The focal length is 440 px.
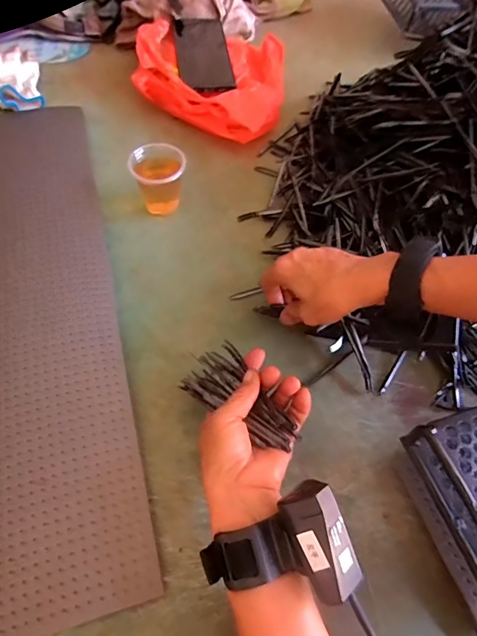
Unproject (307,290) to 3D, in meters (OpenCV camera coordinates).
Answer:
(0.058, -0.023, 0.376)

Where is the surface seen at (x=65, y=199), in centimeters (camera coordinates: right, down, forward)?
(-20.8, -14.3, 53.5)

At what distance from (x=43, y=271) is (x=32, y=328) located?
0.068 metres

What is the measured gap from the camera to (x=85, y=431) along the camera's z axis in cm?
38.3

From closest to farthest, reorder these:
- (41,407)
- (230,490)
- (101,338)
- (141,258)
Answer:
(230,490) < (41,407) < (101,338) < (141,258)

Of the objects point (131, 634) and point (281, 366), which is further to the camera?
point (281, 366)

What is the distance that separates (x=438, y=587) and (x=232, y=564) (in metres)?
0.171

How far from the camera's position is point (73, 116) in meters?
0.618

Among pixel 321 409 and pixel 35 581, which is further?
pixel 321 409

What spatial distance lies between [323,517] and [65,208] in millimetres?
439

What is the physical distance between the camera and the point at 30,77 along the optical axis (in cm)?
63.3

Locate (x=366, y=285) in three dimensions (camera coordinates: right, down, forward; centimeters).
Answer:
(10.0, -2.5, 34.8)

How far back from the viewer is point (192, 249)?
1.694ft

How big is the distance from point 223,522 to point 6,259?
355 mm

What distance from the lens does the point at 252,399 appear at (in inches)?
13.92

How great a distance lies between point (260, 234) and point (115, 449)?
289mm

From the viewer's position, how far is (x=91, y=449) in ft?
1.230

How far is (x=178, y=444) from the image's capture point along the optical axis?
1.299ft

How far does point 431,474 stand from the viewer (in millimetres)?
346

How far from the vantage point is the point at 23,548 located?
0.335 m

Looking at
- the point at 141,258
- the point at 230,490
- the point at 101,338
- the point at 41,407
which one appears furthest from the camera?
the point at 141,258

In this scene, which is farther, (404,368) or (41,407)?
(404,368)

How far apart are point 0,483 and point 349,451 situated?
29.4 centimetres
